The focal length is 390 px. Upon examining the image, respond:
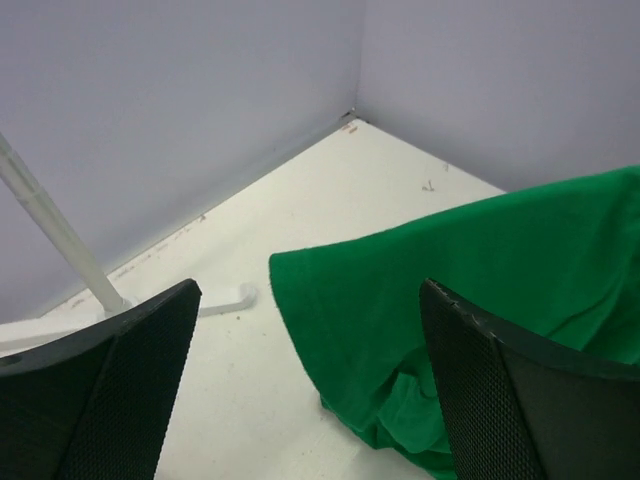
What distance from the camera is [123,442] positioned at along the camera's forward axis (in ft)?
0.301

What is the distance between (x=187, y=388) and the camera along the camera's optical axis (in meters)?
0.492

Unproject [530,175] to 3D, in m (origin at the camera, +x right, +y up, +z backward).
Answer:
(0.400, 0.133, -0.759)

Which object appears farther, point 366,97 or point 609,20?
point 366,97

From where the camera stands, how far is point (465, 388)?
0.100 metres

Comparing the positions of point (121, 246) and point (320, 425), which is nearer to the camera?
point (320, 425)

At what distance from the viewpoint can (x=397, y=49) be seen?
806mm

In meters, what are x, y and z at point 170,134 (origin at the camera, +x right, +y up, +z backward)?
(-0.245, 0.170, -0.609)

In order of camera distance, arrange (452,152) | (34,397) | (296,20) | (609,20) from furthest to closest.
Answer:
(452,152) → (296,20) → (609,20) → (34,397)

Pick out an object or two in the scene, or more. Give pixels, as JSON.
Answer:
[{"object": "t-shirt", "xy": [480, 281]}]

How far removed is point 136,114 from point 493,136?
64.0 centimetres

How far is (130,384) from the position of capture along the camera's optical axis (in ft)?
0.311

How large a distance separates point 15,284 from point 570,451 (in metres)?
0.676

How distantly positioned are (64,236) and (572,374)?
462mm

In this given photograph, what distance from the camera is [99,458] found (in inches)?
3.26

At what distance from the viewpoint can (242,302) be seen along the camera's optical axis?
1.832ft

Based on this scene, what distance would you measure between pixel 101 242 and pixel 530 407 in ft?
2.196

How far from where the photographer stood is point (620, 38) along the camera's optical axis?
21.99 inches
